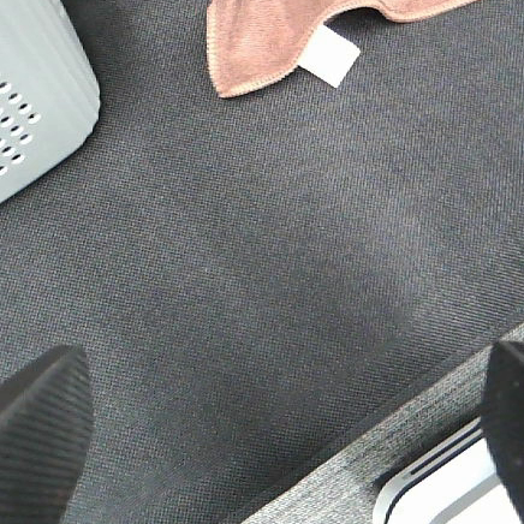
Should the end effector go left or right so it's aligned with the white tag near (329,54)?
The answer is right.

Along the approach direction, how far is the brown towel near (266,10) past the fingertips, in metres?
I'd say 0.282 m.

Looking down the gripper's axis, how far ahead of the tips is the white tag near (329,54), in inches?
About 10.4 in.

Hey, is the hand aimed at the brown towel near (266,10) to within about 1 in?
no

